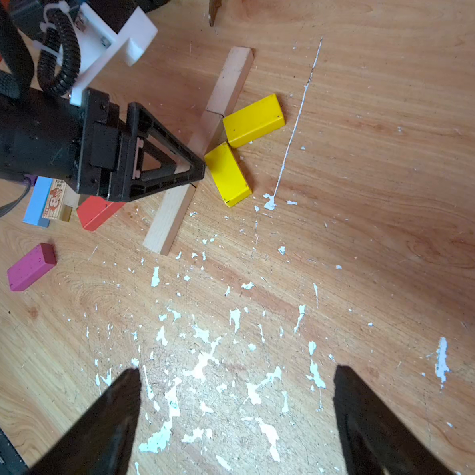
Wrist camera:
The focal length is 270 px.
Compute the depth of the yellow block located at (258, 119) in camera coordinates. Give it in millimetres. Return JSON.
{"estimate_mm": 271}

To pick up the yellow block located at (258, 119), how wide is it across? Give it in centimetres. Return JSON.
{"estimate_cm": 3.3}

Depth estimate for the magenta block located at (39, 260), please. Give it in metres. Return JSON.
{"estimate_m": 0.325}

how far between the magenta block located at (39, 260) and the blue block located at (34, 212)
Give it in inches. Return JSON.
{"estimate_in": 2.6}

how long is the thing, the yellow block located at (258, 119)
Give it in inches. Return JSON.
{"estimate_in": 2.3}

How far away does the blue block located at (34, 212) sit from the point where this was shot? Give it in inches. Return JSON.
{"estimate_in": 13.7}

